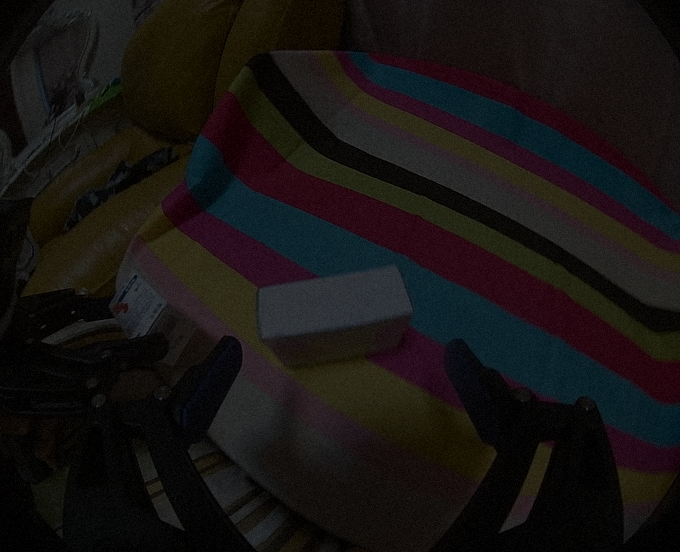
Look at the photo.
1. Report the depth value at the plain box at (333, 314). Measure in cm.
14.0cm.
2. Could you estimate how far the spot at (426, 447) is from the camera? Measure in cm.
14.3cm.
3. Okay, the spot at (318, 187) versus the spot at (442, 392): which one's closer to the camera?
The spot at (442, 392).
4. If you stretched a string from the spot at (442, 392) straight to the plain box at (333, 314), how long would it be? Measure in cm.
10.7cm.
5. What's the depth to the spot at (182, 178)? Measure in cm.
31.7cm.
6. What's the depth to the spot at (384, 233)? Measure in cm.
27.1cm.
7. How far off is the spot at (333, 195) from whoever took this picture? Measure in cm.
31.2cm.
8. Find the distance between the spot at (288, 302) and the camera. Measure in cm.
14.5cm.
